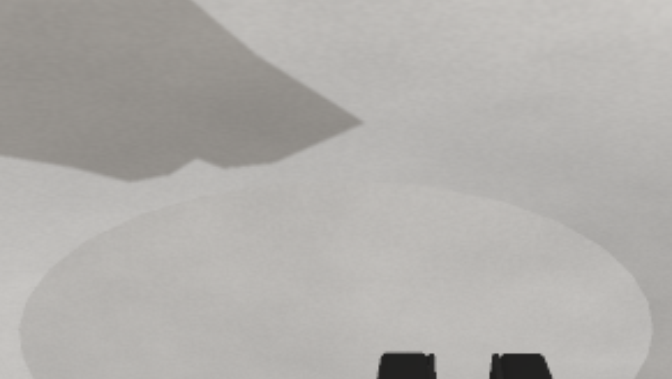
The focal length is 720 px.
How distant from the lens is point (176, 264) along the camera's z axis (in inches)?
4.77

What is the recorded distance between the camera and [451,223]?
0.112m

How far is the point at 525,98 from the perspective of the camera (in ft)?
0.253

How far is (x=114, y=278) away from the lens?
0.124 meters

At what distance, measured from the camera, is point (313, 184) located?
106 mm

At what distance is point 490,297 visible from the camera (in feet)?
0.421
